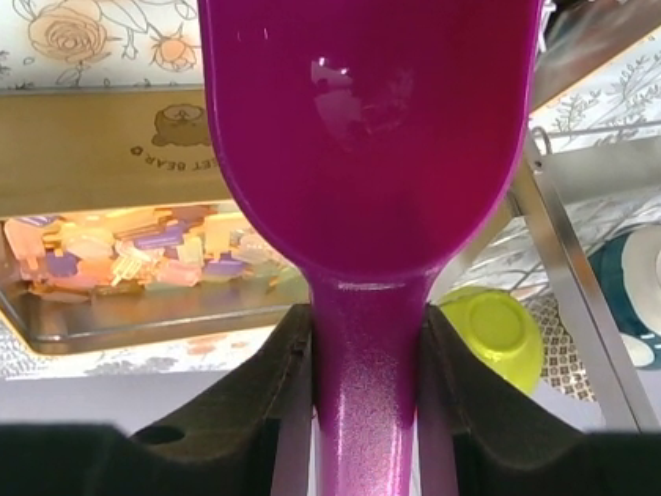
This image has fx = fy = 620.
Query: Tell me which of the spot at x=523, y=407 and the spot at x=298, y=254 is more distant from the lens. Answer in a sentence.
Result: Between the spot at x=298, y=254 and the spot at x=523, y=407, the one that lies farther from the camera is the spot at x=298, y=254.
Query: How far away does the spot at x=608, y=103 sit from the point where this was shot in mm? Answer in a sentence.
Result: The z-distance from the camera to the spot at x=608, y=103 is 358mm.
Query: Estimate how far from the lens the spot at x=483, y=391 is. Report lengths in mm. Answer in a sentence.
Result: The depth of the spot at x=483, y=391 is 85mm.
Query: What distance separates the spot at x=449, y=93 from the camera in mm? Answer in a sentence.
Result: The depth at the spot at x=449, y=93 is 113mm.
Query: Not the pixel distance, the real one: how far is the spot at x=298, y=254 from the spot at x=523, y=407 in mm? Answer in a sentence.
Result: The direct distance between the spot at x=298, y=254 and the spot at x=523, y=407 works out to 50mm.
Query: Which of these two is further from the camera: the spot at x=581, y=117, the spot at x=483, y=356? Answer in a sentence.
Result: Looking at the spot at x=581, y=117 and the spot at x=483, y=356, the one further back is the spot at x=483, y=356.
